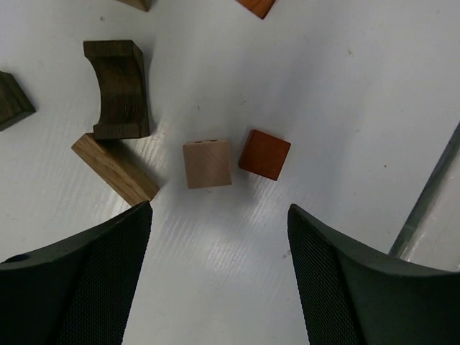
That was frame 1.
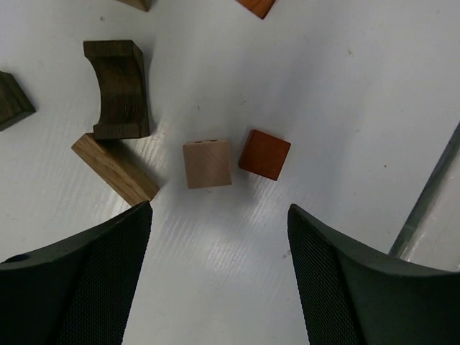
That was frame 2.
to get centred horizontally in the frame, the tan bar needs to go right.
